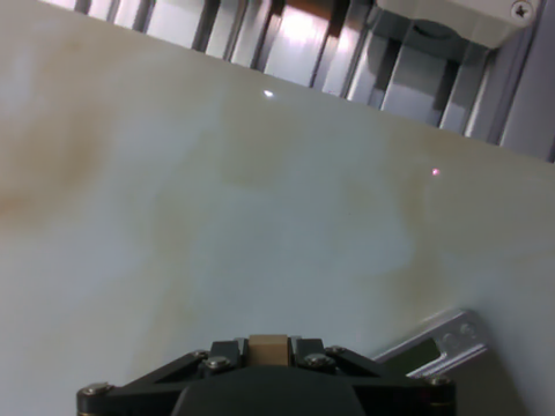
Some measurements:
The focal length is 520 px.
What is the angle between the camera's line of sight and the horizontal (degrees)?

88

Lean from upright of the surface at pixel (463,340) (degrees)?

79

